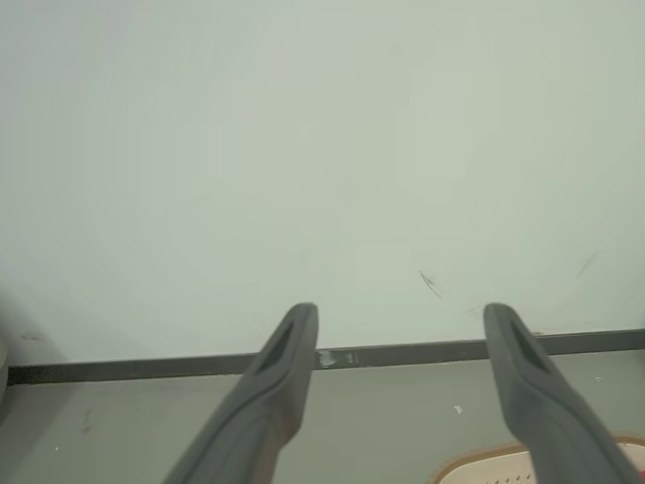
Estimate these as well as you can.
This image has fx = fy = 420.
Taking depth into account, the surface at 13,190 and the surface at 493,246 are 717 mm apart.
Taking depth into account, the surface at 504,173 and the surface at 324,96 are 263 mm apart.
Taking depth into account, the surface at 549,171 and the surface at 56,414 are 867 mm apart.
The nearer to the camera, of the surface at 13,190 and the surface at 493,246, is the surface at 493,246.
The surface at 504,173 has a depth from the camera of 554 mm.
